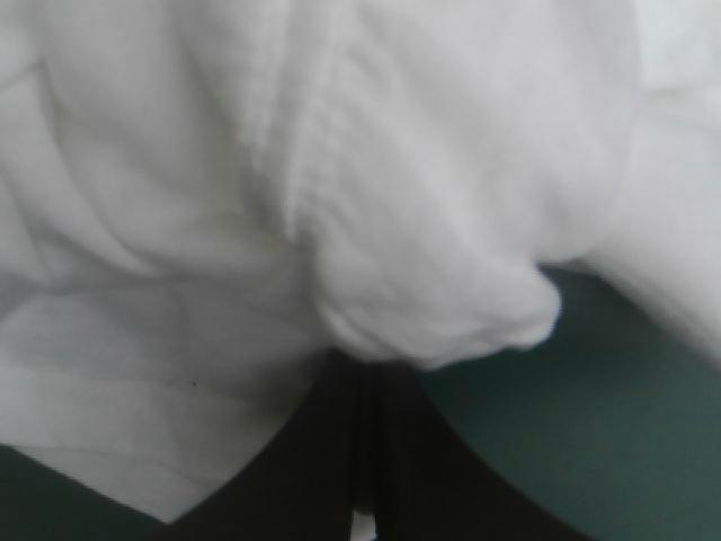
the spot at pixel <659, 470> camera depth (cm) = 11.6
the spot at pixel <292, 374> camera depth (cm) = 11.4
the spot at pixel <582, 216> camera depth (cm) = 8.7
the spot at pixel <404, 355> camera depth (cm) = 9.5
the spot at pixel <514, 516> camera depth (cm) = 6.4
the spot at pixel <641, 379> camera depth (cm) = 11.2
